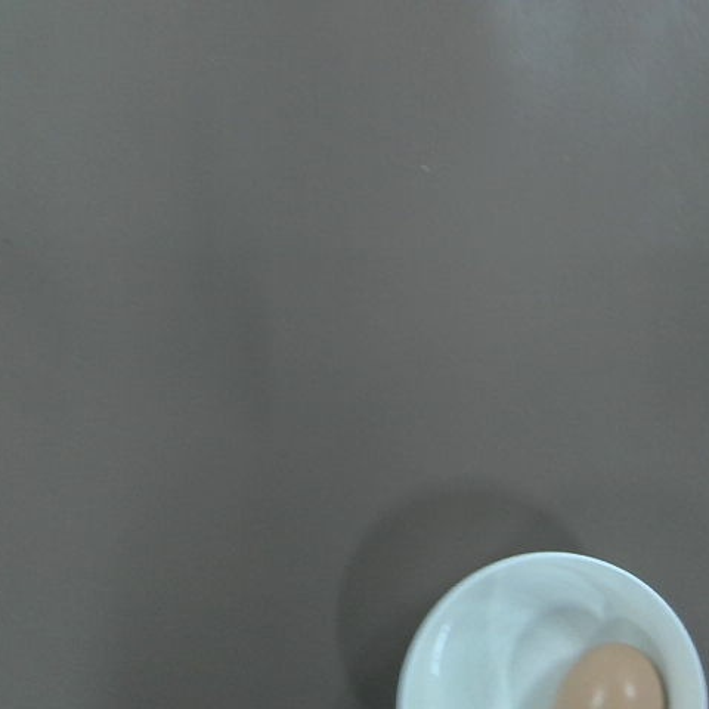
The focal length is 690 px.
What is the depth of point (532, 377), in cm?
32.8
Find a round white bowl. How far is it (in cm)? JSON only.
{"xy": [498, 643], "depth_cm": 30.9}
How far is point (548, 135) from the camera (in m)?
0.343
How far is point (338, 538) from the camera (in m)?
0.317
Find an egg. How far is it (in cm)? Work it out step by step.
Location: (613, 678)
Opposite edges: (566, 675), (659, 675)
Span in pixels = 659 - 566 = 93 px
Physical span ≈ 3.8 cm
Distance = focal length * physical span / span in pixels = 690 * 3.8 / 93 = 28.2 cm
